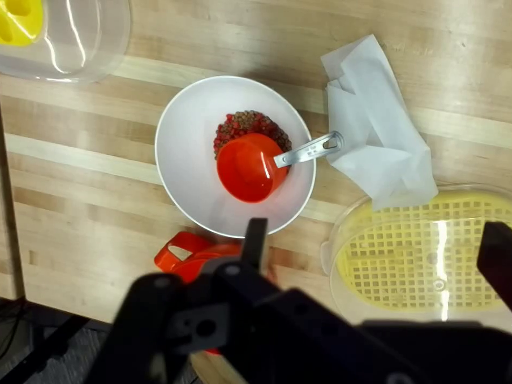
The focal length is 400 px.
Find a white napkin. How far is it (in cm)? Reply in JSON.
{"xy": [384, 157], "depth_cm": 42.6}
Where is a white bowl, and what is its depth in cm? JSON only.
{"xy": [219, 96], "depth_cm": 42.5}
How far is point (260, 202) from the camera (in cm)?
46.8
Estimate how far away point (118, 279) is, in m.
0.593
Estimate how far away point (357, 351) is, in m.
0.075
